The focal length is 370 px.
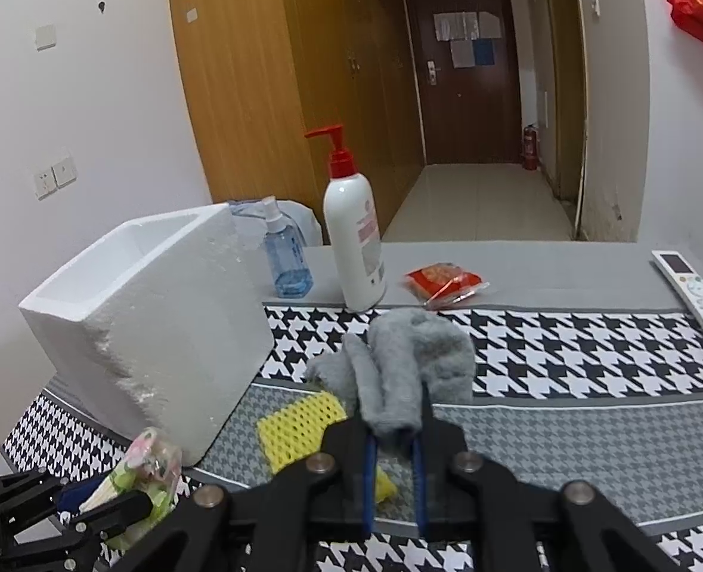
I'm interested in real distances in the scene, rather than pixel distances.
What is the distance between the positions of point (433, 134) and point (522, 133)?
93.0cm

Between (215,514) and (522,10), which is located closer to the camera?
(215,514)

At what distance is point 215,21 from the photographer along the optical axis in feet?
3.874

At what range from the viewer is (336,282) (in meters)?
0.477

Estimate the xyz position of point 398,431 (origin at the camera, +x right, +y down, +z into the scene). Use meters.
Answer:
(0.012, 0.039, 0.092)

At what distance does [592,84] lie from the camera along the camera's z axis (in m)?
1.317

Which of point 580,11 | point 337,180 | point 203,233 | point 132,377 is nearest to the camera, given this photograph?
point 132,377

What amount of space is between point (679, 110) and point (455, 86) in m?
2.837

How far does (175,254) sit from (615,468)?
0.357 metres

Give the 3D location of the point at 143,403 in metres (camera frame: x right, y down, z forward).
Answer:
(-0.150, 0.081, 0.220)

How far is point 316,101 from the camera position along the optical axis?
4.687ft

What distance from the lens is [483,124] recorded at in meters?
3.297

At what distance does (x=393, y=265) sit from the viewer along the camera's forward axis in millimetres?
485

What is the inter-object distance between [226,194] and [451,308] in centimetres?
154.1

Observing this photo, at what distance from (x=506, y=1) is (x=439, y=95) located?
127.7cm

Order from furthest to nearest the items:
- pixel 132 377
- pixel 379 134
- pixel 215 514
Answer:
pixel 379 134 > pixel 132 377 > pixel 215 514

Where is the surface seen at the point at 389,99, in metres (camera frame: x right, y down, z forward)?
(0.253, -1.387, 2.459)

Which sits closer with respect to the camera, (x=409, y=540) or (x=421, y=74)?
(x=409, y=540)

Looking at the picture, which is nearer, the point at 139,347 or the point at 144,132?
the point at 139,347

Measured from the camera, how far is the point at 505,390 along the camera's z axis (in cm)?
27.2

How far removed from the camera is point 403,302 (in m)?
0.409

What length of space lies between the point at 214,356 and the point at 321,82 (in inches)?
59.16

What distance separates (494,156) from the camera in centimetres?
343.5
